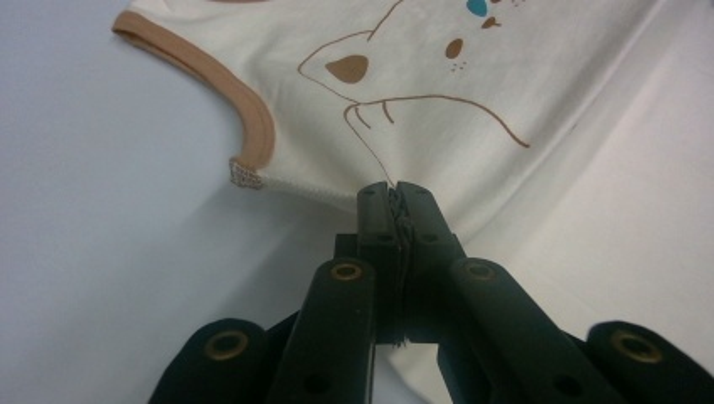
Roughly how much farther back than the surface at (315, 317) is the surface at (644, 98)?
13.5 centimeters
Range to the surface at (245, 59)?
19.3 centimeters
For my depth test, please say which of the surface at (182, 100) and the surface at (138, 367) is the farther object.
the surface at (182, 100)
Please estimate how far the surface at (644, 98) lies from the surface at (245, 59).
21.5 centimeters
the depth at the surface at (442, 101)?
17.9 centimeters
